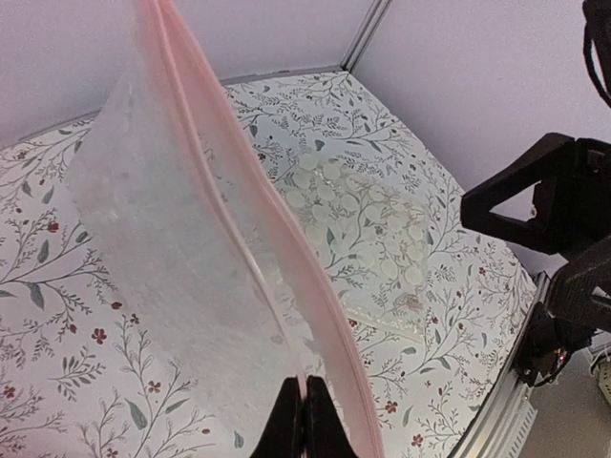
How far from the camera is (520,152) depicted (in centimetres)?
57.7

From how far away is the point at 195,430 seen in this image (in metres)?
0.271

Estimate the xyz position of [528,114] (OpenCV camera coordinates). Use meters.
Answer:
(0.467, -0.229, 0.534)

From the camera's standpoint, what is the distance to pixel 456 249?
1.799 feet

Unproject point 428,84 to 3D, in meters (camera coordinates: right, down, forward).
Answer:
(0.299, -0.333, 0.685)

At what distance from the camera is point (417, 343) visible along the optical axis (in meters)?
0.415

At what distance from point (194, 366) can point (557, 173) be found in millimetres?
347

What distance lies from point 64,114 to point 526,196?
899mm

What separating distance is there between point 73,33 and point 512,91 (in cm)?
78.5

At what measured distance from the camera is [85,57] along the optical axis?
1.179ft

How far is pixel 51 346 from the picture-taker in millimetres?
255

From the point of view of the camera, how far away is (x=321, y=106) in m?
0.633

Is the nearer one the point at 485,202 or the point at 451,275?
the point at 485,202

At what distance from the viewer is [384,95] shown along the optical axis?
79.1 cm

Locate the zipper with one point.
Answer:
(252, 192)

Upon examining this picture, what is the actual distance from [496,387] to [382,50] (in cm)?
78.9

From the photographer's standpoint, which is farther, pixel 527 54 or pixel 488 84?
pixel 488 84

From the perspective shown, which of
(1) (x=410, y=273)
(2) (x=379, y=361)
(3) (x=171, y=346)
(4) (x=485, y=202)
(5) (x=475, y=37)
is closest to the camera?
(4) (x=485, y=202)
